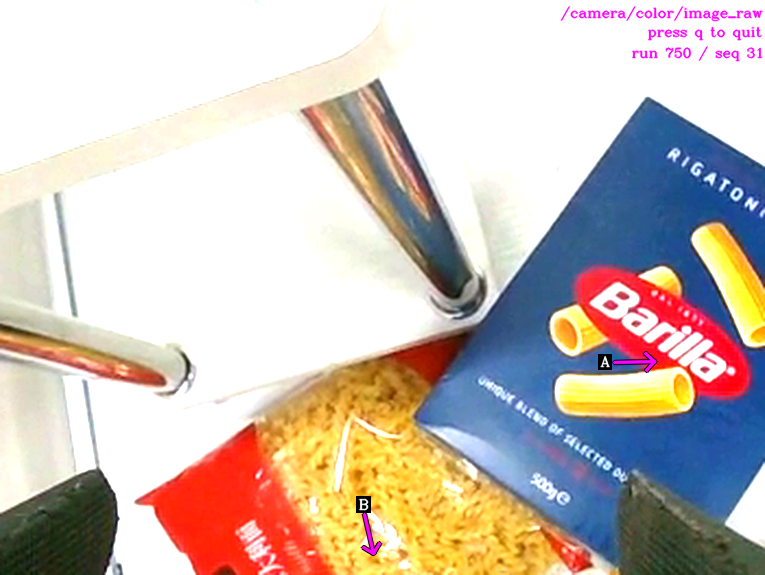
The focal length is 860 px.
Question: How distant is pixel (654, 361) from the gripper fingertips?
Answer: 26.5cm

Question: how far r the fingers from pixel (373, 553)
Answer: 30.7cm

